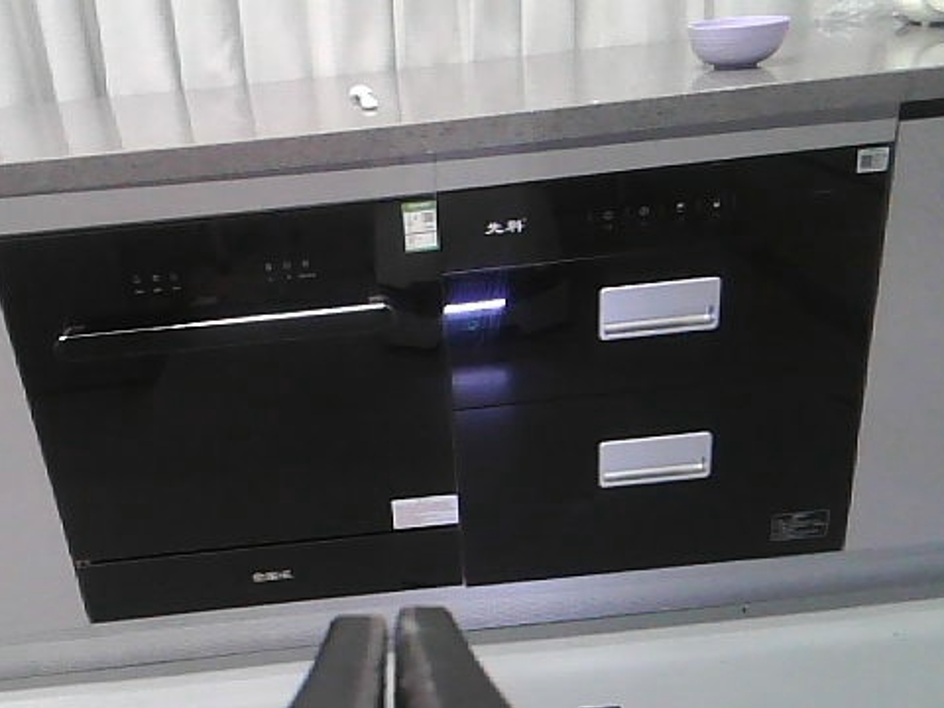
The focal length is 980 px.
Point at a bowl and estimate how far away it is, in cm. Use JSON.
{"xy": [734, 40], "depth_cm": 139.5}
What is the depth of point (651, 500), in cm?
147.3
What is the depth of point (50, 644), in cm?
154.5
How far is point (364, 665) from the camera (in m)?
0.101
